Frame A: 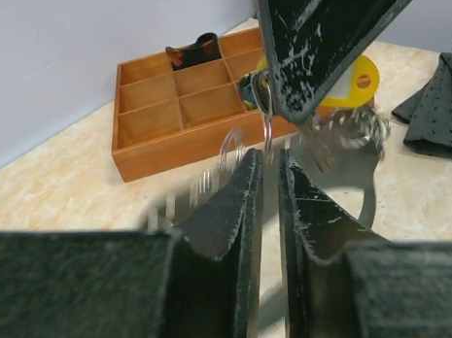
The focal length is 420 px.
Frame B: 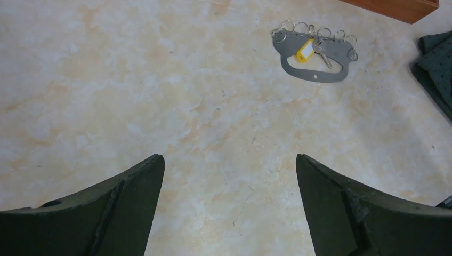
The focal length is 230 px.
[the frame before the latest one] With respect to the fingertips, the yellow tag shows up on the right side of the frame.
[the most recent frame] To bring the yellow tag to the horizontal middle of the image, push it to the left.
